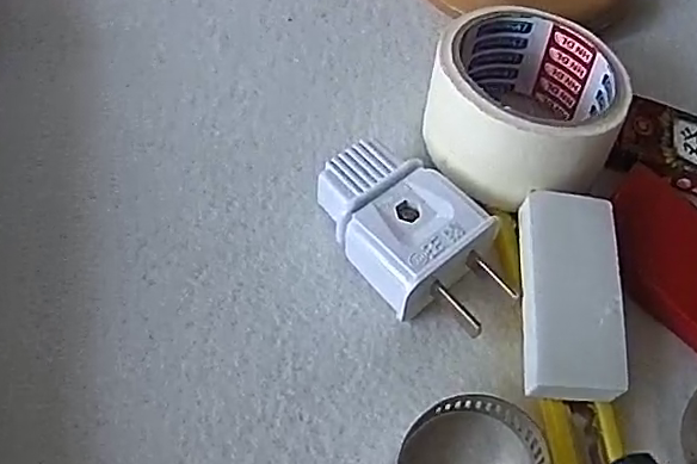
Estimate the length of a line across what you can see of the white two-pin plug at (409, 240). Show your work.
Real span ≈ 3.2 cm
Endpoints: (367, 283), (459, 190)
Span in pixels = √((459 - 367)² + (283 - 190)²) = 131 px
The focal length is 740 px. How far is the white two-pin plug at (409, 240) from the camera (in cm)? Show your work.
Distance = focal length · real span / span in pixels = 740 · 3.2 / 131 = 18.1 cm
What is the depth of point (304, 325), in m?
0.18
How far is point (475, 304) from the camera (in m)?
0.18
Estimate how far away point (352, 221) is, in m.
0.17
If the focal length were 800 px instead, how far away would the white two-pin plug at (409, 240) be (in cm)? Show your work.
Distance = focal length · real span / span in pixels = 800 · 3.2 / 131 = 19.5 cm
